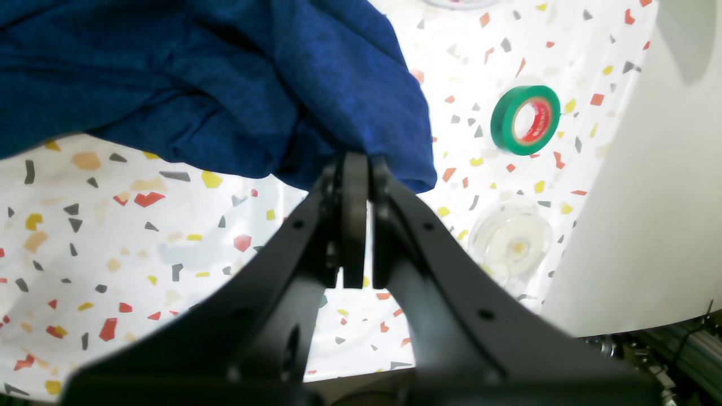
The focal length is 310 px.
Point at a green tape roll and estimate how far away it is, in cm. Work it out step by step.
Location: (522, 144)
Endpoints: (525, 85), (525, 154)
Apparent size = 154 − 85 = 69 px
Real size ≈ 5.4 cm
Distance from the camera = focal length × real size ÷ apparent size = 310 × 5.4 ÷ 69 = 24.3 cm
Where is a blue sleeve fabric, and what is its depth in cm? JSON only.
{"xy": [241, 86], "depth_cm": 17.3}
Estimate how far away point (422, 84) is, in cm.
22.1
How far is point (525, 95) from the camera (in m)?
0.23
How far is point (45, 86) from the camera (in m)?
0.15
